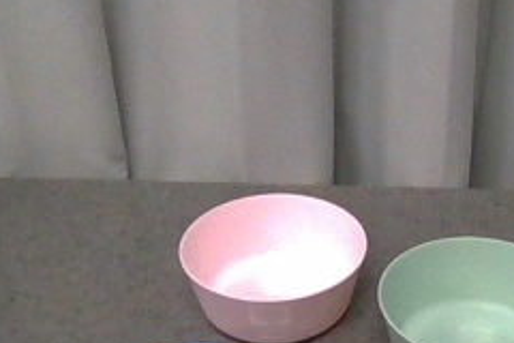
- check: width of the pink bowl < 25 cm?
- Yes
